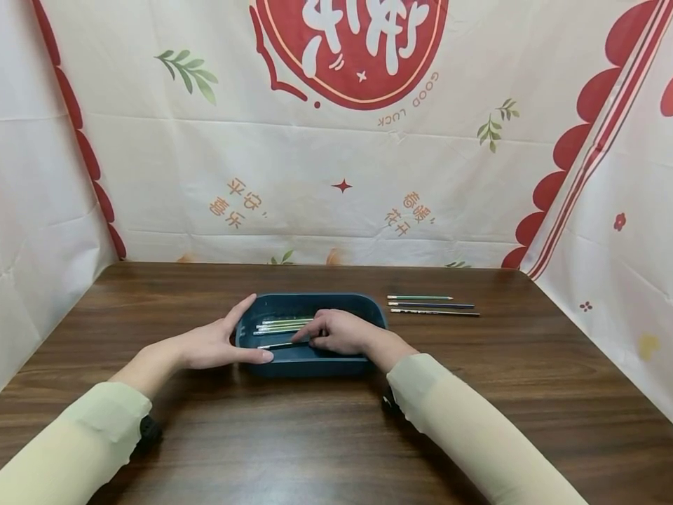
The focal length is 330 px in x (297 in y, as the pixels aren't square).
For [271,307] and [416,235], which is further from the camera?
[416,235]

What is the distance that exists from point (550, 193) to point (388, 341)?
0.58m

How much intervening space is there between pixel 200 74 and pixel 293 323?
493 millimetres

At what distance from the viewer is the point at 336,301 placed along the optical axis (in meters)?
0.60

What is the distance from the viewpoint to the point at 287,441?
0.45 meters

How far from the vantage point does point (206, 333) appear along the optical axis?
481mm

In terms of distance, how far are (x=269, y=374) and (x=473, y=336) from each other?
39.0cm

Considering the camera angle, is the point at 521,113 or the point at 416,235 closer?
the point at 521,113

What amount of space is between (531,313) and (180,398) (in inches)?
27.42

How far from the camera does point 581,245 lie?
714 millimetres

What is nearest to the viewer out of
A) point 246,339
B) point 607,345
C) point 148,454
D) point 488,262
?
point 148,454

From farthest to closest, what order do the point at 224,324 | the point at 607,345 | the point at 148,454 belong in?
the point at 607,345 → the point at 224,324 → the point at 148,454

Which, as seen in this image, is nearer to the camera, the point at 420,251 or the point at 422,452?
the point at 422,452

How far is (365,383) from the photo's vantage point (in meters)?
0.53

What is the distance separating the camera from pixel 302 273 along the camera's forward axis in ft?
2.62

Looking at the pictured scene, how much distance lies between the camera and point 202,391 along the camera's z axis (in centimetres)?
50.3

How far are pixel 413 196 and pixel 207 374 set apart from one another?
0.56 meters

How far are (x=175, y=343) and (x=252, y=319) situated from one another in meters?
0.15

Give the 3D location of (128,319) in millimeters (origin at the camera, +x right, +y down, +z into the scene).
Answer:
(-377, 135, 609)

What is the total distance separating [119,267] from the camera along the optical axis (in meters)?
0.74

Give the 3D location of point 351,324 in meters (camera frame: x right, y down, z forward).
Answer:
(0.023, 0.123, 0.511)

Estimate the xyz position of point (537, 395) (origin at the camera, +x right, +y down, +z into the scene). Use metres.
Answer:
(0.329, 0.260, 0.542)

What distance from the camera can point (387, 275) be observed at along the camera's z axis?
804 millimetres
